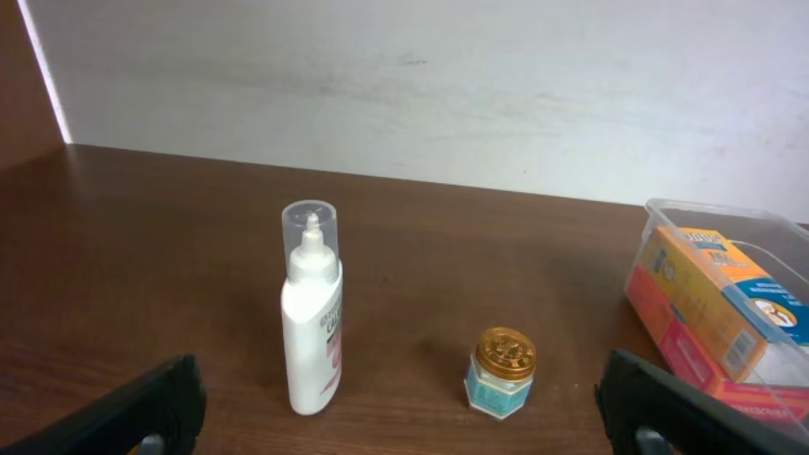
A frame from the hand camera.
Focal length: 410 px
Question: Put a dot at the midpoint of the white bottle at (312, 286) and the small gold-lidded jar at (498, 381): is the small gold-lidded jar at (498, 381) to the dot's right or left?
Answer: Right.

Question: Moving the container at (717, 283) away from the photo's centre by pulling: which side is the puller on, right or left?
Answer: Right.

Question: If a tool sweeps the white bottle at (312, 286) rightward in the camera image, does the white bottle at (312, 286) get closer to the small gold-lidded jar at (498, 381)?
Answer: Yes.

Question: Seen through the back of a slide of this image, which side holds the container at (717, 283), left or right?
Answer: Left.

